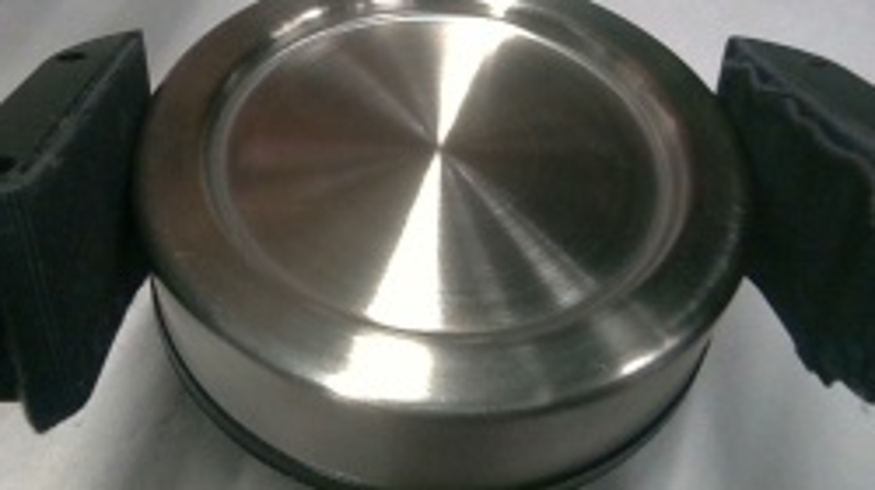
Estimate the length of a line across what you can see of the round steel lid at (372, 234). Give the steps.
True size ≈ 6.7 cm
Endpoints: (148, 234), (740, 234)
Size in the image = 740 - 148 = 592 px
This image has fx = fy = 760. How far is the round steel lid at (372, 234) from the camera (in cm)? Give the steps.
Distance from the camera = focal length * true size / size in the image = 760 * 6.7 / 592 = 8.6 cm
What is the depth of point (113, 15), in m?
0.14
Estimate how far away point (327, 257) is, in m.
0.09
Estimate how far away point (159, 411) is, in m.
0.11
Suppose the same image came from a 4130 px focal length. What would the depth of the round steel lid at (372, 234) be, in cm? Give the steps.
Distance from the camera = focal length * true size / size in the image = 4130 * 6.7 / 592 = 46.7 cm
